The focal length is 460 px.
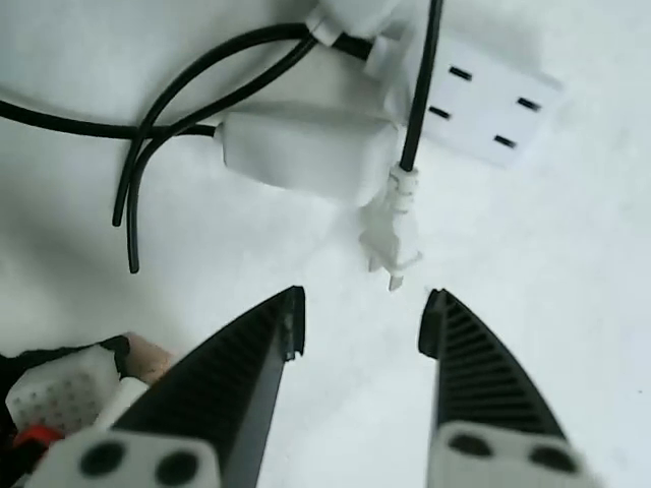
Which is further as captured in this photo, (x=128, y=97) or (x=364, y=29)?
(x=128, y=97)

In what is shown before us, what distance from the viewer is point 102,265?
0.19 meters

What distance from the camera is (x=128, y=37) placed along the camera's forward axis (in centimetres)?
14.8

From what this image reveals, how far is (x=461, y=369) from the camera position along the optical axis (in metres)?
0.10

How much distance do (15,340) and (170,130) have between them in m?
0.14

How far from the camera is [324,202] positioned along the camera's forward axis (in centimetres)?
17.4

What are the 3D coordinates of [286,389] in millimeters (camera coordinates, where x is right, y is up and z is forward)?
(-24, -71, 223)

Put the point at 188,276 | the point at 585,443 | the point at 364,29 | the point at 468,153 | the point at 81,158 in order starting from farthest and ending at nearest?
the point at 585,443
the point at 188,276
the point at 81,158
the point at 468,153
the point at 364,29

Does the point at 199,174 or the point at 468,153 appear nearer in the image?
the point at 468,153

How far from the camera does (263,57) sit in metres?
0.15

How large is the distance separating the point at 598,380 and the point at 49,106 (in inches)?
9.94

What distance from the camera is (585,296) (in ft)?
0.62

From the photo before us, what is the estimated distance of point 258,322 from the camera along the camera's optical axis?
0.385ft

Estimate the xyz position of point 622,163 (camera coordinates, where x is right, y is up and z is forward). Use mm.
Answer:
(100, 28, 161)

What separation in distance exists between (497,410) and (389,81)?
3.67 inches

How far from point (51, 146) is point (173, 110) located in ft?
0.16

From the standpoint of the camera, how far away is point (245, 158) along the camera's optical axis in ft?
0.46

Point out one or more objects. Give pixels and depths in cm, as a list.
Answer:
- white outlet socket [488, 102]: 13.5 cm
- bench [570, 264]: 18.2 cm
- white two-prong plug [392, 232]: 16.7 cm
